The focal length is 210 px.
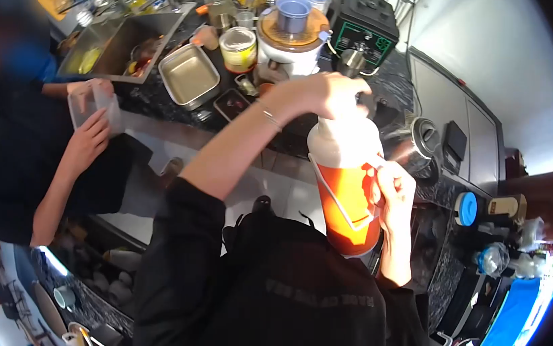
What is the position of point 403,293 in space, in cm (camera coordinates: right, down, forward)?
(23.3, 21.6, 27.1)

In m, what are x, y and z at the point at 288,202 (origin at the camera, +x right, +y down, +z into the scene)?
(0.084, 0.204, 1.420)

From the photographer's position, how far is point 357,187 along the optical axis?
1.065 ft

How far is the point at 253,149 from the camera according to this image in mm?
239

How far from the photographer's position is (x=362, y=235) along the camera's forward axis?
16.00 inches

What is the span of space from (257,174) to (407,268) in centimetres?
121.2

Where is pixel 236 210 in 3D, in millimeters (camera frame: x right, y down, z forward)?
(-265, 253, 1342)

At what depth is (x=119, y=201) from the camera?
0.553m

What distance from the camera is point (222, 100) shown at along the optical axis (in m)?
0.553

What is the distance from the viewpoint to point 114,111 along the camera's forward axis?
0.439 metres

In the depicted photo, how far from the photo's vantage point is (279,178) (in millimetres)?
1414

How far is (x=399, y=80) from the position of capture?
0.628 m

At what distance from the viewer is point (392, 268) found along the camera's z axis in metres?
0.295
